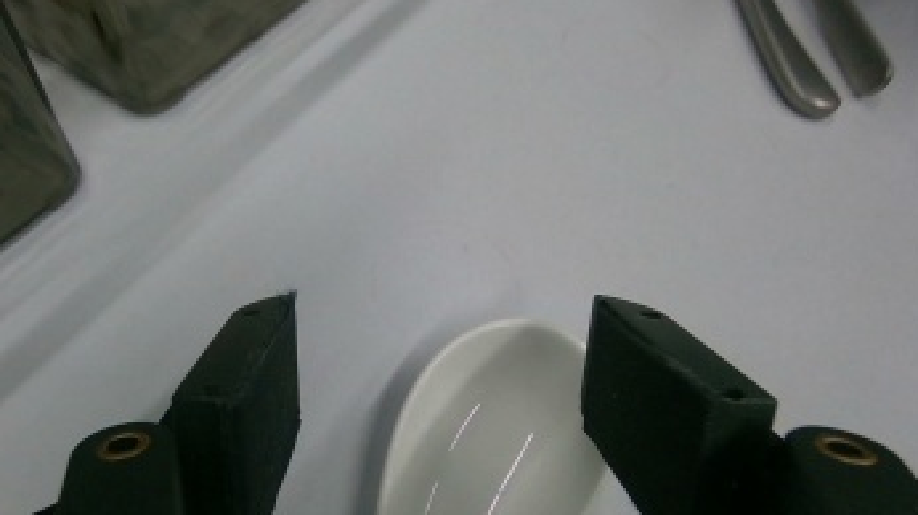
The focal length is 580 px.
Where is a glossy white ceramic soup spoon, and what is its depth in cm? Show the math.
Pixel: (486, 484)
Opposite edges: (388, 459), (592, 499)
Size in pixels = sqrt((592 - 388)^2 + (499 - 459)^2) = 208 px
Physical size ≈ 4.0 cm
Depth = focal length * physical size / size in pixels = 580 * 4.0 / 208 = 11.2 cm
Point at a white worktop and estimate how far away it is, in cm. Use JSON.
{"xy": [571, 184], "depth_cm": 17.0}
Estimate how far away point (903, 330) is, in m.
0.158
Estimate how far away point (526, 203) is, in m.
0.165
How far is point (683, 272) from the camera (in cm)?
15.9
